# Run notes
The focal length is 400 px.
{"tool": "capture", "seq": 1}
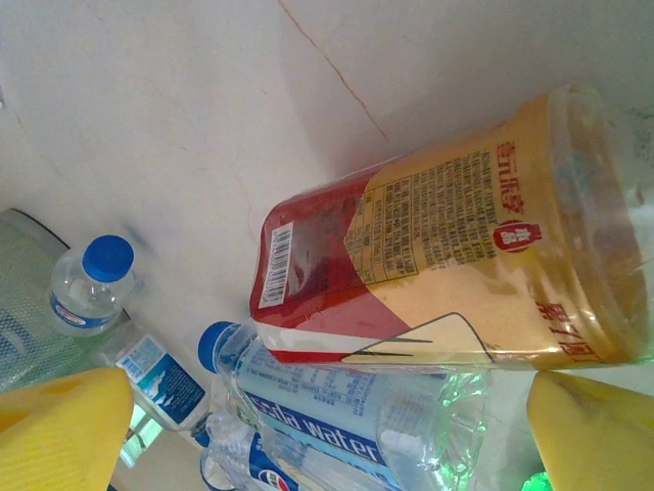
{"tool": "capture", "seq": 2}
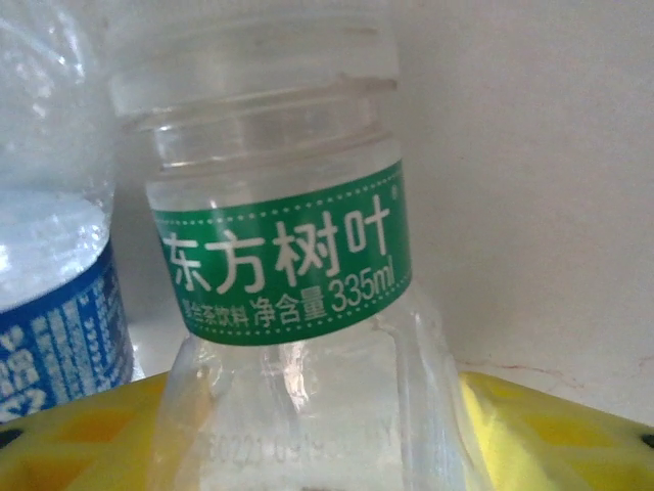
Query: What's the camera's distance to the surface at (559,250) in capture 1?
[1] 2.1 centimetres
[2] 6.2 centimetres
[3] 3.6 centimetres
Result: 2
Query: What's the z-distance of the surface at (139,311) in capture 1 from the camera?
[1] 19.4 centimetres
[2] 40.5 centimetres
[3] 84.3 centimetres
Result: 2
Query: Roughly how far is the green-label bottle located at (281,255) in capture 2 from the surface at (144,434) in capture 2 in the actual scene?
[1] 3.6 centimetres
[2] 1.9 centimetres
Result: 1
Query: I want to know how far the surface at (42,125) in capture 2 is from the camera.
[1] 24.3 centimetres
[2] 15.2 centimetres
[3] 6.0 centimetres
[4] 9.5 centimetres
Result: 4
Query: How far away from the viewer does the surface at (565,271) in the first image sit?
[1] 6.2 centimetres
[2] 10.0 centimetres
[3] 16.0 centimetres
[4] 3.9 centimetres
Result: 1
